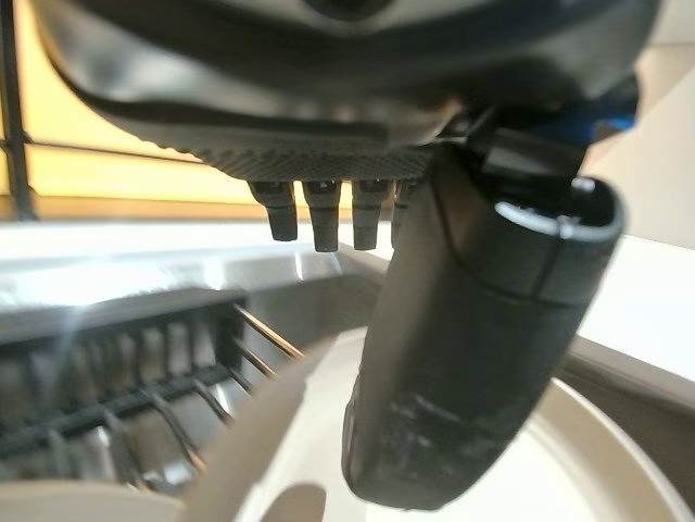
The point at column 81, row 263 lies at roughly twenty-eight centimetres from the camera.
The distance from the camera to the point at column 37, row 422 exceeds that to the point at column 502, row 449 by seventeen centimetres.
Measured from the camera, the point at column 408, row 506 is nine centimetres away.
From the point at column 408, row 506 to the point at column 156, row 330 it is twenty-eight centimetres.
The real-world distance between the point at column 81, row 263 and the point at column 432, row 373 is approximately thirty-three centimetres.
